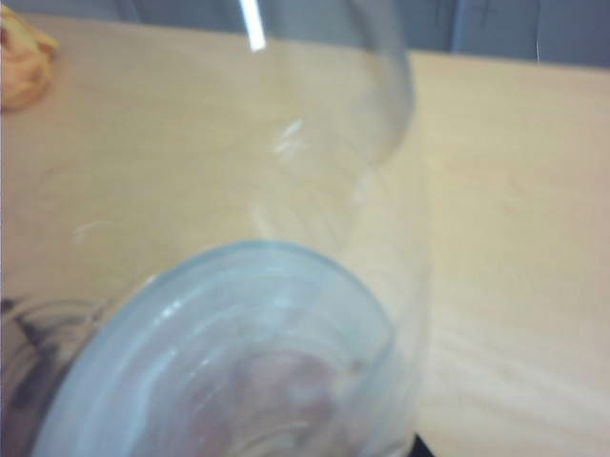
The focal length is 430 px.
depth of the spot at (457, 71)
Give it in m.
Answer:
Around 0.458 m.
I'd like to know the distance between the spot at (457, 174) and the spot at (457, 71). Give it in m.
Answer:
Around 0.168 m.
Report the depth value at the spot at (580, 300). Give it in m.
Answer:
Around 0.258 m.
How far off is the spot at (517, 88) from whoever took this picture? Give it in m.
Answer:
Around 0.423 m.
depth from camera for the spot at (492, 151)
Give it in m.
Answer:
Around 0.361 m.
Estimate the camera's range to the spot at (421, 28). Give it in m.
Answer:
Around 1.572 m.
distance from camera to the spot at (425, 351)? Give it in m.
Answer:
Around 0.248 m.
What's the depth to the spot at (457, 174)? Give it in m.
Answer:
Around 0.348 m.
